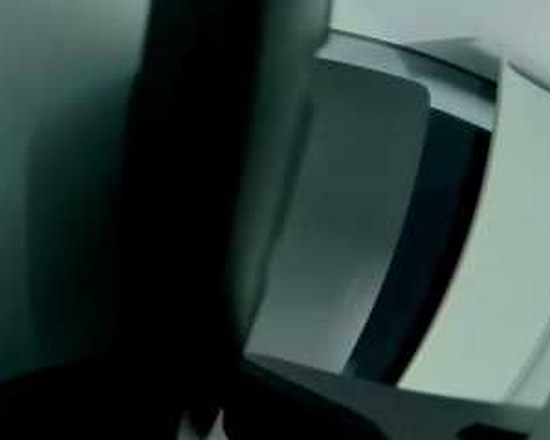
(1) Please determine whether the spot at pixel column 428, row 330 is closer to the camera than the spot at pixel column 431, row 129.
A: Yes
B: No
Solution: A
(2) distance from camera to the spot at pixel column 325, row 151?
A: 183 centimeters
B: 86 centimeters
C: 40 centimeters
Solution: C
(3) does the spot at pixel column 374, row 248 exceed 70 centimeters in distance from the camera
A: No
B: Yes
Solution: A
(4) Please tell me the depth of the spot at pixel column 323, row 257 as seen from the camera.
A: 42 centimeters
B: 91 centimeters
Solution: A
